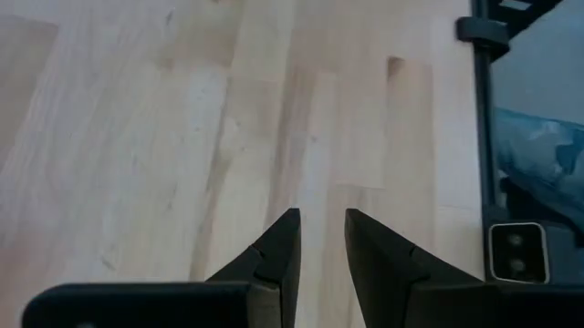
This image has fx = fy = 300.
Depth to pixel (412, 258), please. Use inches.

I'd estimate 2.7 in.

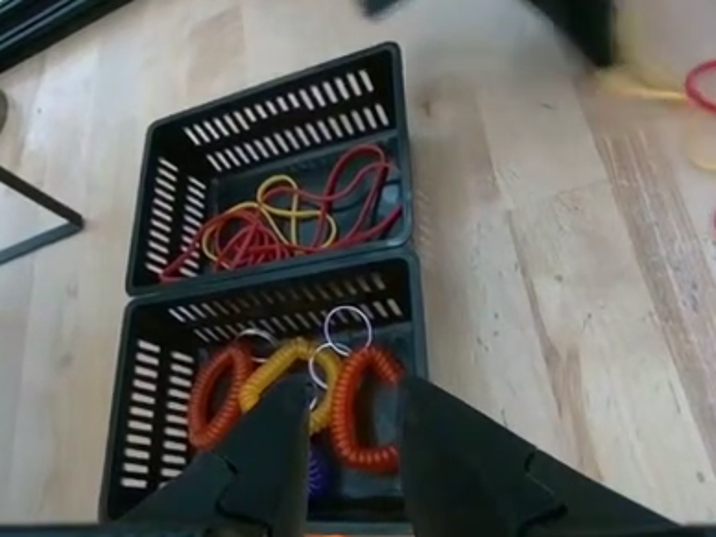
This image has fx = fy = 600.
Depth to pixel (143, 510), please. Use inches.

I'd estimate 2.3 in.

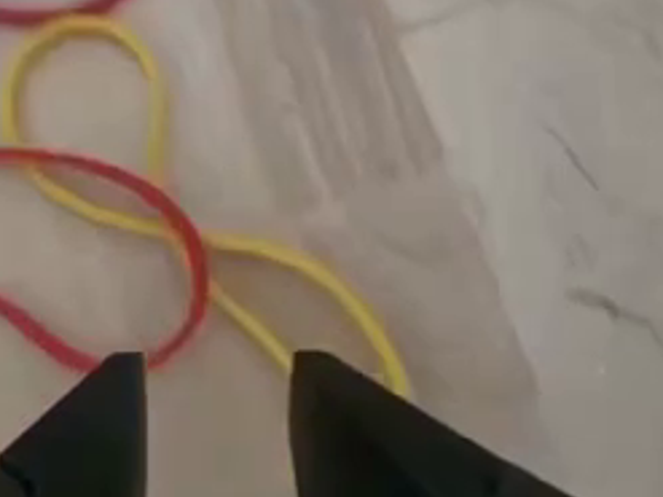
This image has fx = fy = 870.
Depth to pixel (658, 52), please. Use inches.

I'd estimate 5.6 in.

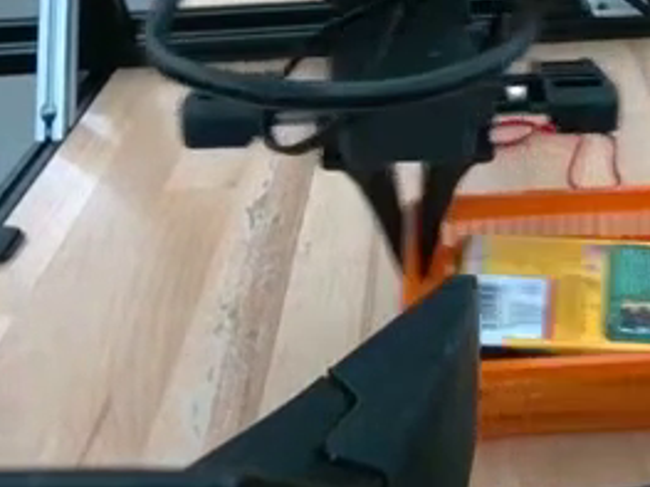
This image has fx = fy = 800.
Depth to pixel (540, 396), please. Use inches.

I'd estimate 12.6 in.

